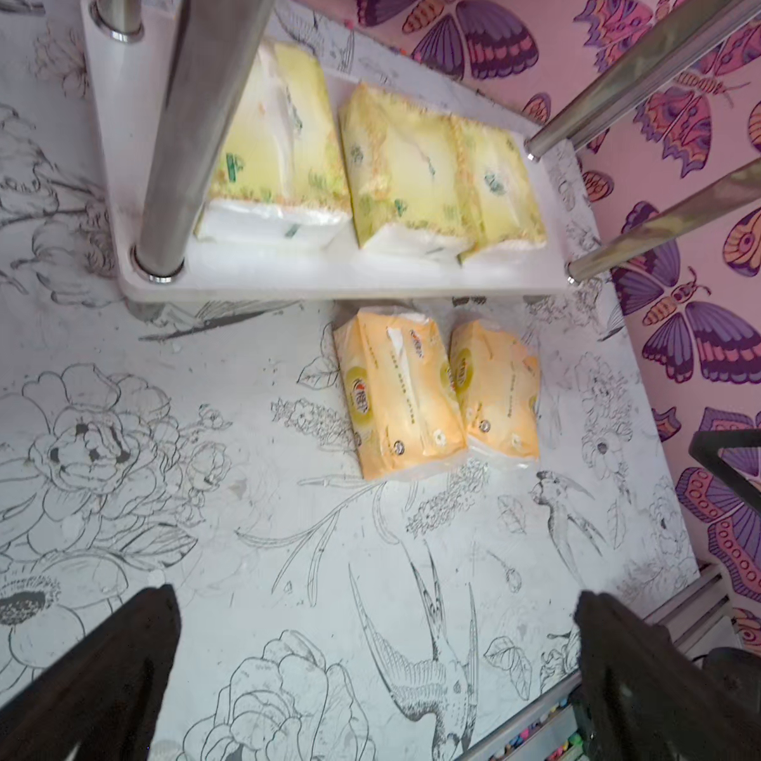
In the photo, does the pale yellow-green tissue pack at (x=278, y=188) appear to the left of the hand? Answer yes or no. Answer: yes
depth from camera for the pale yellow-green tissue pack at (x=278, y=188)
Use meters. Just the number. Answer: 0.257
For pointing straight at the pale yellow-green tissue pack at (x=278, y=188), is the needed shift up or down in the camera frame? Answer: up
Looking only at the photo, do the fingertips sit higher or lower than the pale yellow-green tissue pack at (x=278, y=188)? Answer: lower
